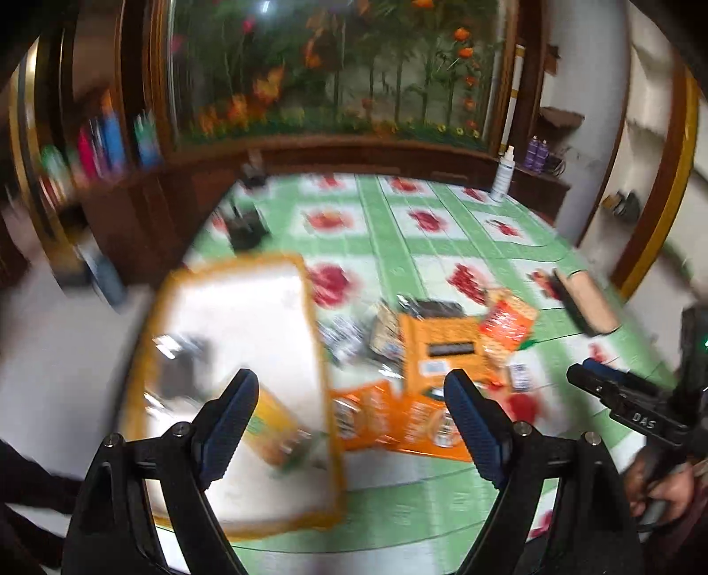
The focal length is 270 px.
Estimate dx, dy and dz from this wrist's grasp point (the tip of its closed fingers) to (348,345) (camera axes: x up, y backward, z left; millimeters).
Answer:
(-17, -161, 4)

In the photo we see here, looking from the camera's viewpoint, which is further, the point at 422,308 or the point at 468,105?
the point at 468,105

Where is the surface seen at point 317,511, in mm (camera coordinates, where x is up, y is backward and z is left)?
(-178, -172, 28)

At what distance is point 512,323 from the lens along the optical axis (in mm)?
292

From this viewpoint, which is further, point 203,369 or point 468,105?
point 468,105

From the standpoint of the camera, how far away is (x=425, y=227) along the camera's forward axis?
20.34 inches

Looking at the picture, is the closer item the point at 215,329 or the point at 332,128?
the point at 215,329

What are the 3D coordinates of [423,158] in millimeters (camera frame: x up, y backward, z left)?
(734, -1272, -378)

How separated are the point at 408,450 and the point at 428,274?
0.873 feet

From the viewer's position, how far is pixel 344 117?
3.785ft

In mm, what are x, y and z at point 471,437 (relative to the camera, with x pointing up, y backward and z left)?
(-49, -80, -42)

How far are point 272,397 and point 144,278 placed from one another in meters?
1.627

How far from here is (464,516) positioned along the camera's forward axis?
0.169 m

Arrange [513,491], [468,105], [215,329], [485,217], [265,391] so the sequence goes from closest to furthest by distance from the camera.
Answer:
[513,491], [265,391], [215,329], [485,217], [468,105]

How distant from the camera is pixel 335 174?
0.698 m

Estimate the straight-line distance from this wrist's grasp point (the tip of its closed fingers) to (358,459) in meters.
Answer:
0.139

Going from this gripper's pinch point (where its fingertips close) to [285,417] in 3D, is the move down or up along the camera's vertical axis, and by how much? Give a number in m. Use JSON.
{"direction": "down", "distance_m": 0.071}

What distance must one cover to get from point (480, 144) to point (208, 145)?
4.862 ft

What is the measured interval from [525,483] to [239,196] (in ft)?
2.257

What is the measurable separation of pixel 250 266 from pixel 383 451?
26.8cm

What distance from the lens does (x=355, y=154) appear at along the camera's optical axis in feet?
4.020

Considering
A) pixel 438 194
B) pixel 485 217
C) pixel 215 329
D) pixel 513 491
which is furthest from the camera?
pixel 438 194

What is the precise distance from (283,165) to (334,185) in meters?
0.741

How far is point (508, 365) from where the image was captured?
11.41 inches

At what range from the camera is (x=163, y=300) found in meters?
0.291

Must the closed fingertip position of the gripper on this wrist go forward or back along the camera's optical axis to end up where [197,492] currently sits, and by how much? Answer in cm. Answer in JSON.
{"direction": "back", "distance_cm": 8.4}

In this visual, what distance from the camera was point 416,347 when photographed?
0.852 ft
